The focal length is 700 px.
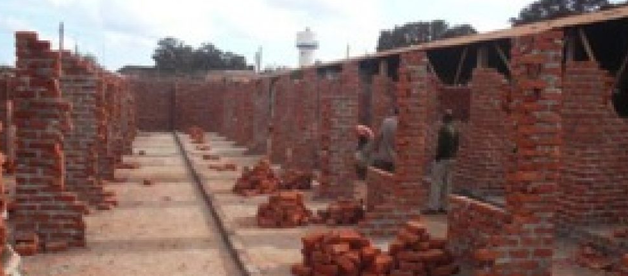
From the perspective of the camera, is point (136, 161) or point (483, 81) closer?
point (483, 81)

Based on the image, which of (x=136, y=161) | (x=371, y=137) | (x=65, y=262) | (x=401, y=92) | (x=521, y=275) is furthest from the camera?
(x=136, y=161)

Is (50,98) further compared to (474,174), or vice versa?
(474,174)

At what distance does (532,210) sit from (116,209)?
7.22 m

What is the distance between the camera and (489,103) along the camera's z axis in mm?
11904

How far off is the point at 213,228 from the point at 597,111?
18.3 feet

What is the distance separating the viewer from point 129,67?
52551 millimetres

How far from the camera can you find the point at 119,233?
9446mm

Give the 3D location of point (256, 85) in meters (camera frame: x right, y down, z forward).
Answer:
(-1.88, -1.69, 22.78)

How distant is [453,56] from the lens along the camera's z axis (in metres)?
16.0

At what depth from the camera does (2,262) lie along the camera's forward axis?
5.39 m

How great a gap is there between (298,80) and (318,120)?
2508 millimetres

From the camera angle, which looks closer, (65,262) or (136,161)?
(65,262)

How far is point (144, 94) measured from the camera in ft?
111

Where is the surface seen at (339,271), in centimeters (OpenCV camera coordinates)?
(27, 140, 733)

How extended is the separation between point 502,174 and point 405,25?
3784cm

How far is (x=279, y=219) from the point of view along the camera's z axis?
403 inches

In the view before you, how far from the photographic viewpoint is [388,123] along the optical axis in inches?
488

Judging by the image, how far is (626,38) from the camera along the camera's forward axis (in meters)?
10.6

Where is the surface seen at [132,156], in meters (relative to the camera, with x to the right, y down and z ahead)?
(-5.25, 0.55, 20.40)

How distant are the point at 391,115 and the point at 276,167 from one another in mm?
3956

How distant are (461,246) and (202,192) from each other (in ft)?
21.8

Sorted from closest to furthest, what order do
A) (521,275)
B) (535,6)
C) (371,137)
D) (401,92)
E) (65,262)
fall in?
(521,275) → (65,262) → (401,92) → (371,137) → (535,6)
